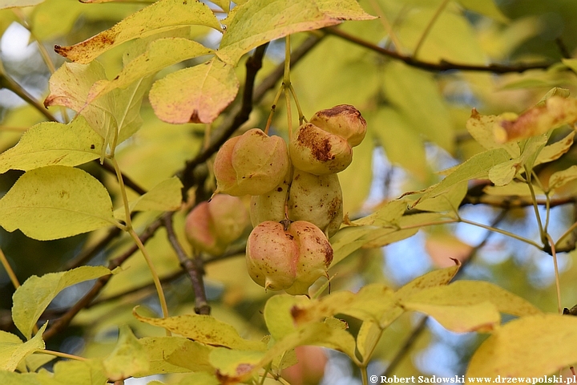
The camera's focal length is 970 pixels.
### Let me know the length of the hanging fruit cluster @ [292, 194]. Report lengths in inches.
2.6 inches

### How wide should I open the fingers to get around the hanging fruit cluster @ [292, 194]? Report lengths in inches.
1.8 inches

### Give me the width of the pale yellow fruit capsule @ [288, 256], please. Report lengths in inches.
1.2 inches

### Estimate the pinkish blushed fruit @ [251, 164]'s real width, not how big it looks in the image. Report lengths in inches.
1.1 inches

